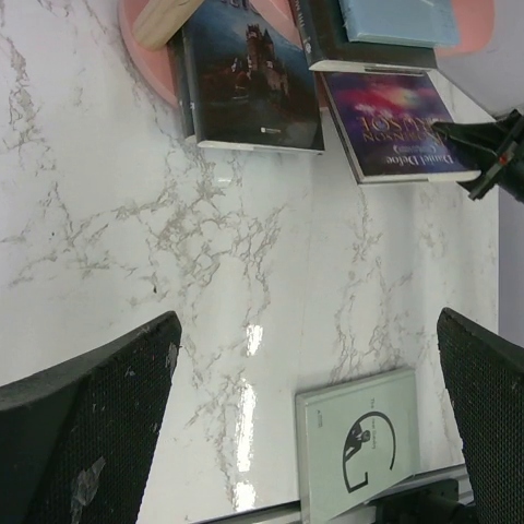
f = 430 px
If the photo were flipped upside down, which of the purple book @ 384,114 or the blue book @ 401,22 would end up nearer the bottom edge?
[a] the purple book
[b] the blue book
b
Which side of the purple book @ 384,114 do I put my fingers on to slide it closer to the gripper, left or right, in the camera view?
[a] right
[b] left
a
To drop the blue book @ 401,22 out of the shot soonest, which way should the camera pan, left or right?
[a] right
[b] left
b
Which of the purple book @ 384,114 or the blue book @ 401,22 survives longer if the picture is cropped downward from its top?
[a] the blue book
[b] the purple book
b
